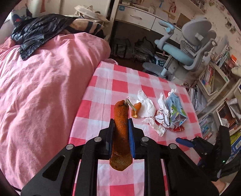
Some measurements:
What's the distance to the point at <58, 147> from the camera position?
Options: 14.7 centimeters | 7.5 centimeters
14.7 centimeters

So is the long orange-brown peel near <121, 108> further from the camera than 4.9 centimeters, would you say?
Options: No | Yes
Yes

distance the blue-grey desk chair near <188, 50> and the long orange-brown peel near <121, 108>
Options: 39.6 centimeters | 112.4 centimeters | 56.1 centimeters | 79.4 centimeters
79.4 centimeters

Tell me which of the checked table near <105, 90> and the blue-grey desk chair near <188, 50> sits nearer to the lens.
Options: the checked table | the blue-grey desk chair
the checked table

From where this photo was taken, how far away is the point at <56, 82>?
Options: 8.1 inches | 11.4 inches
8.1 inches

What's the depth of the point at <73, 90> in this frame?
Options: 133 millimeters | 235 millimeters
235 millimeters

